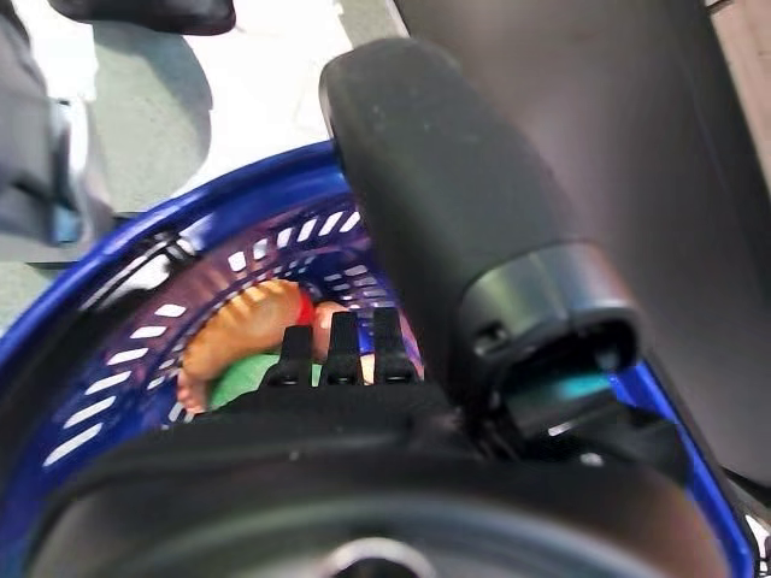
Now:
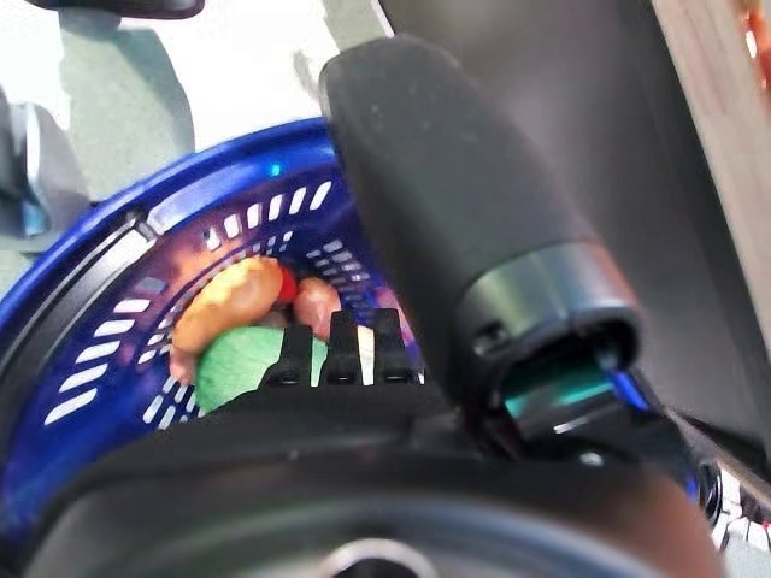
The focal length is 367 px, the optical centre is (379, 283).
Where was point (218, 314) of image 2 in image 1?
[233, 339]
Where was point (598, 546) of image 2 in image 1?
on the gripper
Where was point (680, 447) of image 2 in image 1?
on the gripper
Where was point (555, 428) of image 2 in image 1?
on the gripper
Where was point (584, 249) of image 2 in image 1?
on the gripper
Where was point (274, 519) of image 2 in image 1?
on the gripper
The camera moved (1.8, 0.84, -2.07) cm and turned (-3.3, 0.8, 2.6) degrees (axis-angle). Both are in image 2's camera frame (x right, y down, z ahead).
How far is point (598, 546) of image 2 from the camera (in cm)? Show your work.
In image 1: it moves with the camera, so can't triangulate
Estimated depth ≈ 4.3 cm
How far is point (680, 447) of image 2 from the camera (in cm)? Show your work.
In image 1: it moves with the camera, so can't triangulate
Estimated depth ≈ 5.7 cm
